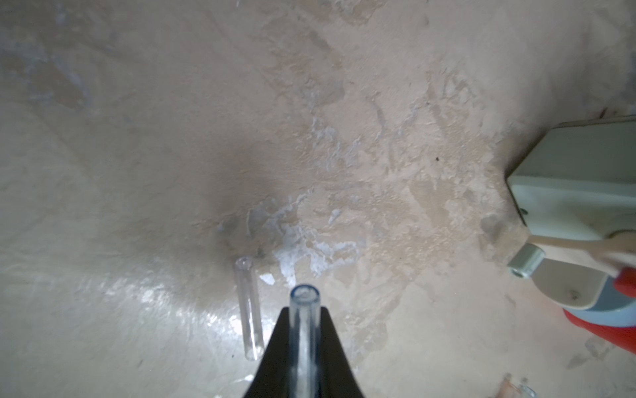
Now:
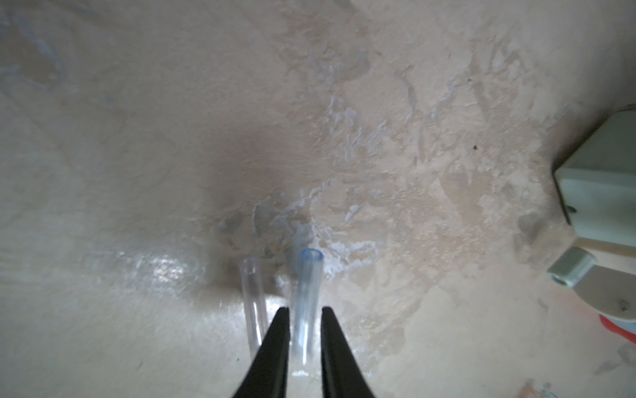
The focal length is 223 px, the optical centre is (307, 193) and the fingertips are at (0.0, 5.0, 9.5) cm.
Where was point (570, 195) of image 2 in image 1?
[521, 199]
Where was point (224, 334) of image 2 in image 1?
[220, 331]
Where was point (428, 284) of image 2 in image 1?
[405, 281]
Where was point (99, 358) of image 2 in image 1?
[102, 355]
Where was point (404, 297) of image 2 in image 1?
[384, 293]
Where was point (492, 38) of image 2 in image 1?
[443, 70]
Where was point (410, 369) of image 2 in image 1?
[394, 364]
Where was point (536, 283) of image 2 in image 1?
[502, 279]
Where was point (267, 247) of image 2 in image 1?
[260, 248]
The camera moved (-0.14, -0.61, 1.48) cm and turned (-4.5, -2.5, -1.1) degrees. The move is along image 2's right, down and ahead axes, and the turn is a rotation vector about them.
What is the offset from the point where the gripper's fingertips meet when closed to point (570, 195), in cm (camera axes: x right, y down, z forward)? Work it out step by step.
Same point in image 1: (521, 199)
Lens distortion: small
With the camera's turn undone = (521, 199) rotated by (4.5, 2.5, 1.1) degrees = (541, 186)
Disparity in x = 541 - 570 = -29 px
Pixels from centre = 541 - 307 = 234 px
Depth = (focal length * move right - pixels from centre * move ahead) / disparity = (223 * (-0.14) - 234 * 1.48) / (-29) = (-31.22 - 346.32) / (-29) = -377.54 / (-29) = 13.0 cm
Right of the camera = (x - centre x) * depth / focal length = (570 - 307) * 13.0 / 223 = 15.3 cm
Down from the camera = (y - centre y) * depth / focal length = (195 - 193) * 13.0 / 223 = 0.1 cm
From the fingertips = (right, down, depth) - fingertips = (15.3, 0.1, 13.0) - (0.0, 5.0, 9.5) = (15.3, -4.9, 3.5) cm
Between the fingers? no
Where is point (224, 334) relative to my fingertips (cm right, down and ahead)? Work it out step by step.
Same point in image 1: (220, 331)
Lens distortion: small
With the camera's turn undone = (220, 331) rotated by (4.5, 2.5, 1.1) degrees = (232, 304)
Disparity in y = 304 - 334 = -30 px
Pixels from centre = 304 - 193 = 111 px
Depth = (focal length * move down - pixels from centre * move ahead) / disparity = (223 * (-0.61) - 111 * 1.48) / (-30) = (-136.03 - 164.28) / (-30) = -300.31 / (-30) = 10.0 cm
Right of the camera ~ -3.7 cm
Down from the camera ~ 6.0 cm
From the fingertips = (right, down, depth) - fingertips = (-3.7, 6.0, 10.0) - (0.0, 5.0, 9.5) = (-3.7, 1.0, 0.5) cm
Between the fingers? maybe
